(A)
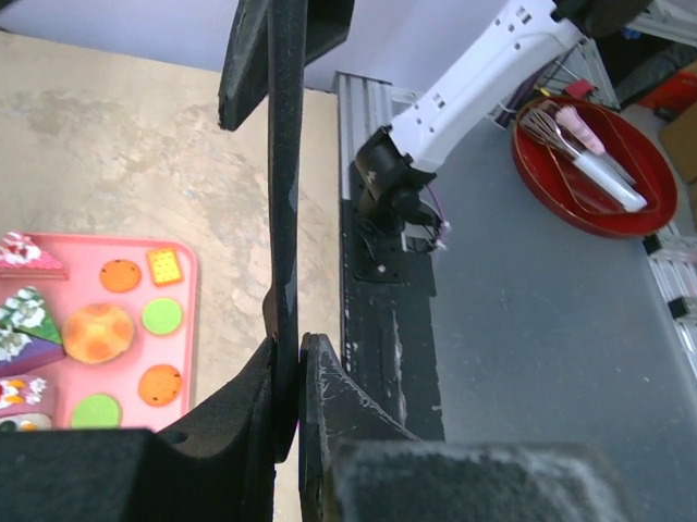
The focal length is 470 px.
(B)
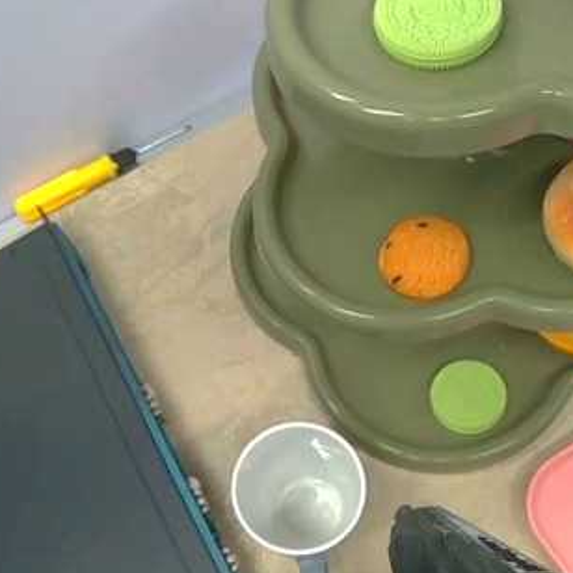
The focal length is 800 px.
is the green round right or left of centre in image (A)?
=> left
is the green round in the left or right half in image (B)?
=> right
